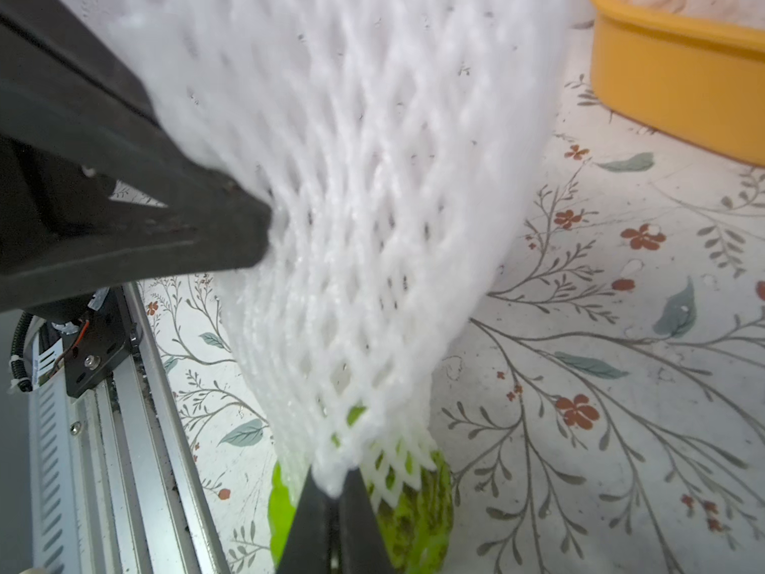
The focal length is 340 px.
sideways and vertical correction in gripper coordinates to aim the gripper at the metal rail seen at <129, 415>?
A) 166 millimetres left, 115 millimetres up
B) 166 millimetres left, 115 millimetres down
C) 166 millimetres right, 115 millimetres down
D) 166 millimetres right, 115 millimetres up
B

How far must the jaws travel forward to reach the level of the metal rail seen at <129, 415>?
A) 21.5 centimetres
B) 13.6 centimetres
B

